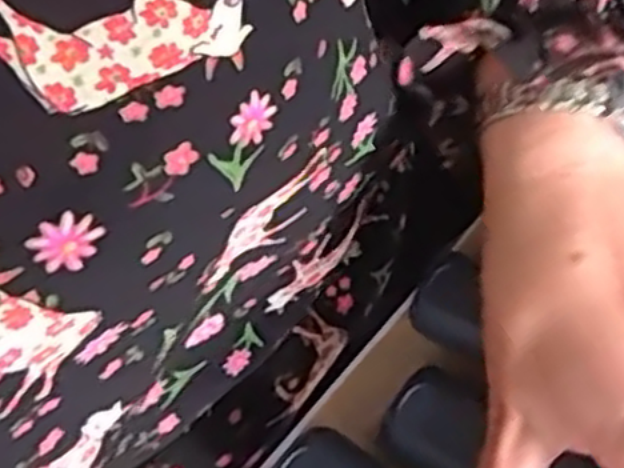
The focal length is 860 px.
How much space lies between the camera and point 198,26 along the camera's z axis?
0.197 meters

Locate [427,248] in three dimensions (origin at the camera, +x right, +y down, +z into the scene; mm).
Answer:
(57, 7, 420)

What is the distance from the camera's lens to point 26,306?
212mm

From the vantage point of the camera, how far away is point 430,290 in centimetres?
35.9

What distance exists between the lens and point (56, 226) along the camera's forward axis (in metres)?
0.208

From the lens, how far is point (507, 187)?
270 millimetres

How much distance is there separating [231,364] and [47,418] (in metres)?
0.100

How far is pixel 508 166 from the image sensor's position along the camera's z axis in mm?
272

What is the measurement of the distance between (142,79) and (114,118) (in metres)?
0.010

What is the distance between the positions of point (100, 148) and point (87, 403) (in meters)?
0.094

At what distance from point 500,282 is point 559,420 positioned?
4.6 centimetres

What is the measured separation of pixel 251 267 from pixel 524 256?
0.303 ft

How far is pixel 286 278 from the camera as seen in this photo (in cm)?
33.1

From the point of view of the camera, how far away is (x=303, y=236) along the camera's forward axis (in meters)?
0.306

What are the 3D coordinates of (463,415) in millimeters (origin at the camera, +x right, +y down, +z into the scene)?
(59, 70, 333)

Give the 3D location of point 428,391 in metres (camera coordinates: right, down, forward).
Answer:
(0.047, 0.061, 0.340)

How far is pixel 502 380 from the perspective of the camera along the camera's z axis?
0.273m
